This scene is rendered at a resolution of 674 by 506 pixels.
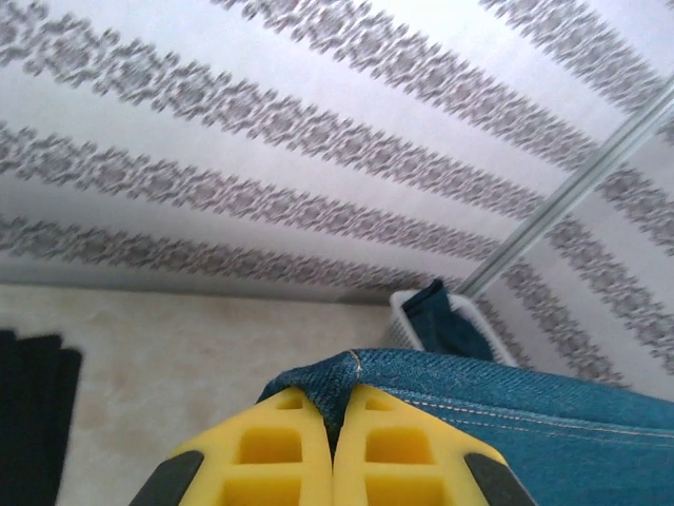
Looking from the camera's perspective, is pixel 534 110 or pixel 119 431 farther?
pixel 534 110

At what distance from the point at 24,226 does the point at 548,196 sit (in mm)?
925

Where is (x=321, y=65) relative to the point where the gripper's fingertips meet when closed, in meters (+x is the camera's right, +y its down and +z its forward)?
(-0.011, -0.267, 0.411)

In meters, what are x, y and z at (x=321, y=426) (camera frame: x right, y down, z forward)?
(-0.001, 0.029, 0.072)

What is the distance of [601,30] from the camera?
59.7 centimetres

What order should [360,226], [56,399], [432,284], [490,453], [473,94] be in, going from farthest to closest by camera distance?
[432,284], [360,226], [473,94], [56,399], [490,453]

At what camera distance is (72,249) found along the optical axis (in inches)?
22.81

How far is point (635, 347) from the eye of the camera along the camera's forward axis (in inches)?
29.02

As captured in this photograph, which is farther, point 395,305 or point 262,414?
point 395,305

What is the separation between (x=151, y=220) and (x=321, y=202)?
0.26 m

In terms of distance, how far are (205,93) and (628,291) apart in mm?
792

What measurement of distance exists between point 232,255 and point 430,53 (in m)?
0.43

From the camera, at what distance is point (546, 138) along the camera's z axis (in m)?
0.73

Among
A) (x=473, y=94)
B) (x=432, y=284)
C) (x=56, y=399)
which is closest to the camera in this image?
(x=56, y=399)

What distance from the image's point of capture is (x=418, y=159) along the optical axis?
67.6 cm

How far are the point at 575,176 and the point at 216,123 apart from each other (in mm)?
720

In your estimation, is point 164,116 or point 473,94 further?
point 473,94

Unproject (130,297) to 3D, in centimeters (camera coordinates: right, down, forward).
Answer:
(-31.2, 6.4, 64.2)

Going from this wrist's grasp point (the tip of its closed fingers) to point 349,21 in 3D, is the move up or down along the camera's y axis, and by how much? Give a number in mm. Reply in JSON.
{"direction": "up", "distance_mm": 306}

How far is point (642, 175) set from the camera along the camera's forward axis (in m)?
0.76

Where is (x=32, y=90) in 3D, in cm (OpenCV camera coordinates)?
(-30.6, -17.0, 42.0)

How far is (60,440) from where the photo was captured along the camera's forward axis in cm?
46.4

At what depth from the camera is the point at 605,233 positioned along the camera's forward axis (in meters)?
0.80

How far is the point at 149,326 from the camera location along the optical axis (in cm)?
62.5

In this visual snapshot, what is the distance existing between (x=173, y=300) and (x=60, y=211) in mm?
218

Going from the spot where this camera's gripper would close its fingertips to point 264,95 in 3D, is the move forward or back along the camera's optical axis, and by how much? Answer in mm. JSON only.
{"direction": "forward", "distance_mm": 415}

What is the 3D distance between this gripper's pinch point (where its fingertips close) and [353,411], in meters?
0.02
